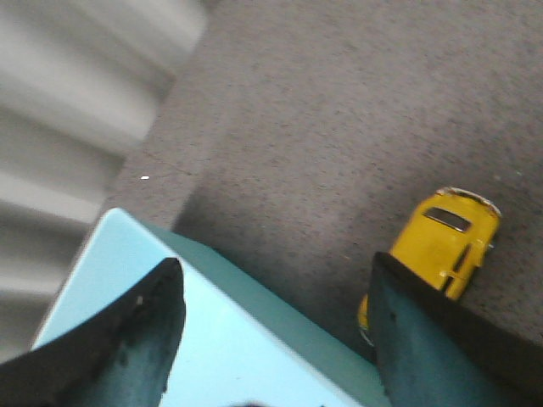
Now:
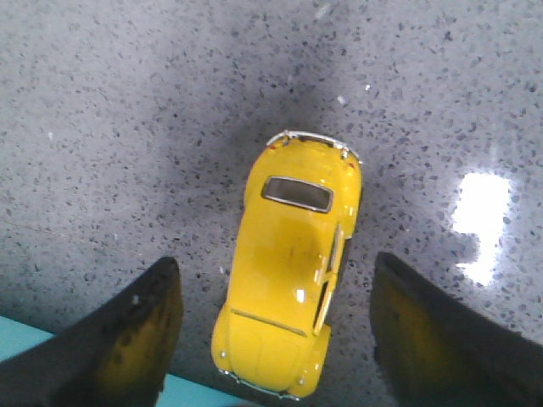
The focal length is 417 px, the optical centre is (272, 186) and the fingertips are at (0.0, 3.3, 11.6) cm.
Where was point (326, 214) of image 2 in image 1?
[463, 233]
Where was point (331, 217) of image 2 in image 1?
[466, 233]
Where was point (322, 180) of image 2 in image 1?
[467, 216]
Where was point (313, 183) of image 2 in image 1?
[460, 215]
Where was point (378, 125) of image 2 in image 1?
[521, 199]
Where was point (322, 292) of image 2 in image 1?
[447, 282]
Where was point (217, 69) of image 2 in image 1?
[416, 147]
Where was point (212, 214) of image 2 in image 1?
[383, 233]
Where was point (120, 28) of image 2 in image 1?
[365, 117]
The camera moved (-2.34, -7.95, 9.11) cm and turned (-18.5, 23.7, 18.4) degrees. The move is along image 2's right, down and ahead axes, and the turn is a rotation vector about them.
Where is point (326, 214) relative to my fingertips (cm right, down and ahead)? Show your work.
Match in image 1: (463, 233)
Lens distortion: small
Corrected for the turn = (463, 233) rotated by (18.5, -23.7, -18.4) degrees = (266, 66)
Parallax in y = 66 - 214 = -148 px
Pixels from centre = 66 - 186 = -120 px
Depth = (focal length × move down - pixels from centre × move ahead) / parallax = (417 × (-7.95) - (-120) × 9.11) / (-148) = (-3315.15 - (-1093.2)) / (-148) = -2221.95 / (-148) = 15.0 cm
Right of the camera = (x - centre x) × depth / focal length = (326 - 272) × 15.0 / 417 = 1.9 cm
Down from the camera = (y - centre y) × depth / focal length = (214 - 186) × 15.0 / 417 = 1.0 cm
Offset = (right, down, depth) - fingertips = (1.9, 1.0, 15.0) - (0.0, 3.3, 11.6) = (1.9, -2.3, 3.4) cm
Between the fingers? no
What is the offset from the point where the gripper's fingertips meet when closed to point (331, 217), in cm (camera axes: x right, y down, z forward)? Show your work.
Match in image 1: (466, 233)
Lens distortion: small
Corrected for the turn = (466, 233) rotated by (18.5, -23.7, -18.4) degrees = (269, 66)
Parallax in y = 66 - 217 = -151 px
Pixels from centre = 66 - 186 = -120 px
Depth = (focal length × move down - pixels from centre × move ahead) / parallax = (417 × (-7.95) - (-120) × 9.11) / (-151) = (-3315.15 - (-1093.2)) / (-151) = -2221.95 / (-151) = 14.7 cm
Right of the camera = (x - centre x) × depth / focal length = (331 - 272) × 14.7 / 417 = 2.1 cm
Down from the camera = (y - centre y) × depth / focal length = (217 - 186) × 14.7 / 417 = 1.1 cm
Offset = (right, down, depth) - fingertips = (2.1, 1.1, 14.7) - (0.0, 3.3, 11.6) = (2.1, -2.2, 3.1) cm
Between the fingers? no
